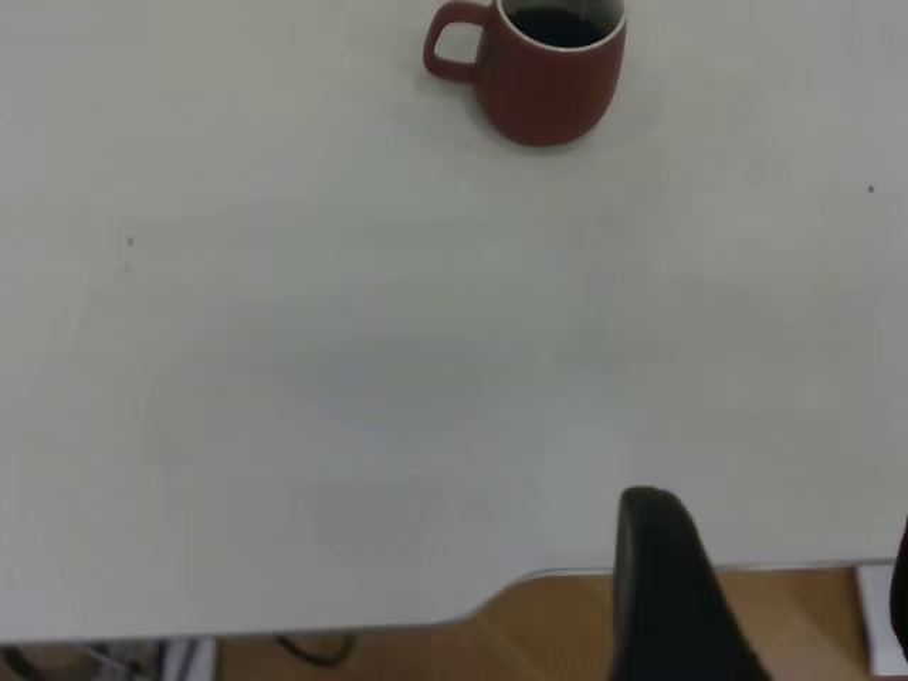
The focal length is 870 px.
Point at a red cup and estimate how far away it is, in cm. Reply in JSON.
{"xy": [544, 92], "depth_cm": 52.2}
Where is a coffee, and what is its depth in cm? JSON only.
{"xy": [556, 27], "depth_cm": 55.6}
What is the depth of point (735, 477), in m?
0.494
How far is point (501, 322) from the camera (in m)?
0.522
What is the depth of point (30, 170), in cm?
54.0
